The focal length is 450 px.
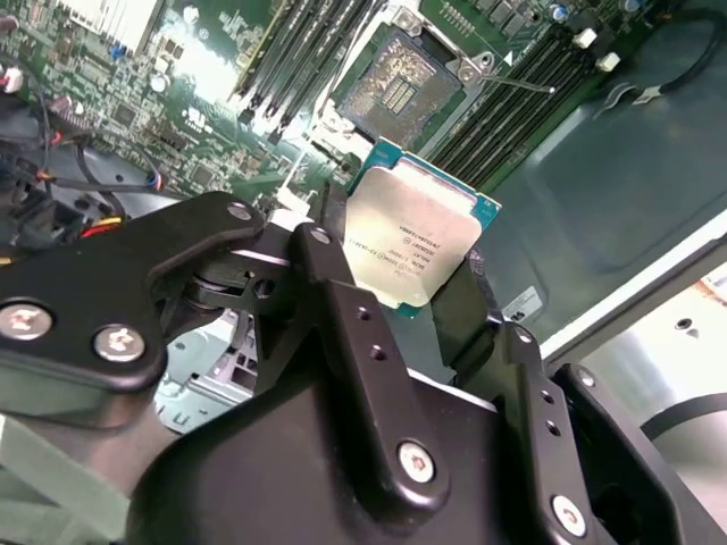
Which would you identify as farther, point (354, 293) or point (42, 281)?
point (354, 293)

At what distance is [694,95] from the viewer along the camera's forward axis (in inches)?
8.03

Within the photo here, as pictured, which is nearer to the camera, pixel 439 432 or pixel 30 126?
pixel 439 432

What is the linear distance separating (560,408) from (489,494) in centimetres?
3.0

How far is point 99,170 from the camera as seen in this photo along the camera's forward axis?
315 millimetres

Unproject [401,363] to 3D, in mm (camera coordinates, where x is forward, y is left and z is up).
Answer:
(79, -7, -16)

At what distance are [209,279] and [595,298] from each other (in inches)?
6.10

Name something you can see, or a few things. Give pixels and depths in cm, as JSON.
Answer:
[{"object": "cpu", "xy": [415, 241], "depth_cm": 14.5}]

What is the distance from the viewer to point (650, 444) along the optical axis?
0.098 m

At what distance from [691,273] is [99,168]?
0.349 m

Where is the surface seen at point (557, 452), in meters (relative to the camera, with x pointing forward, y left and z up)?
(0.080, -0.035, -0.033)

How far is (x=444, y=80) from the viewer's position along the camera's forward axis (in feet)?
0.871

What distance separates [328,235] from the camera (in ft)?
0.372

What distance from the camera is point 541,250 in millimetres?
235

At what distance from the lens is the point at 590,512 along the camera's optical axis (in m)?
0.070

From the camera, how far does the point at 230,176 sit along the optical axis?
1.002 ft

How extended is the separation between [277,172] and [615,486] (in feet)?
0.860

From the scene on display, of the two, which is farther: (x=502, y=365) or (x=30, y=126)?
(x=30, y=126)
